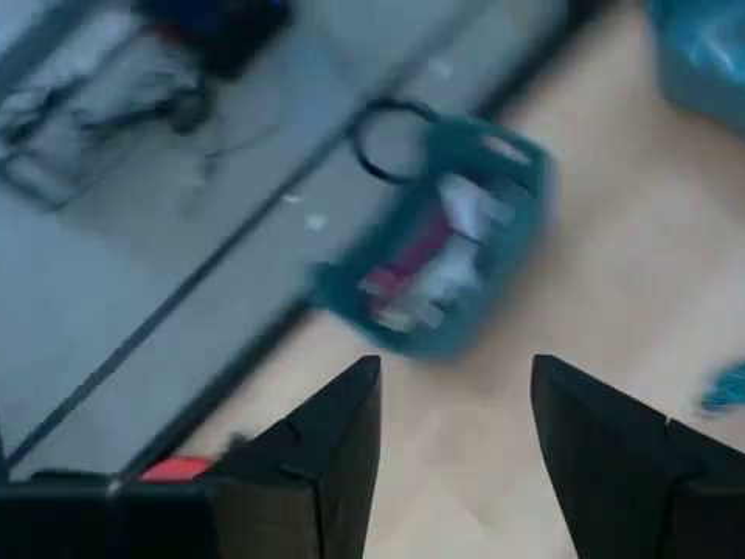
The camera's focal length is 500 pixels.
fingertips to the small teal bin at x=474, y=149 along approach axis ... 37.8 centimeters.
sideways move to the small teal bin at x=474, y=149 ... Right 4.9 centimeters.
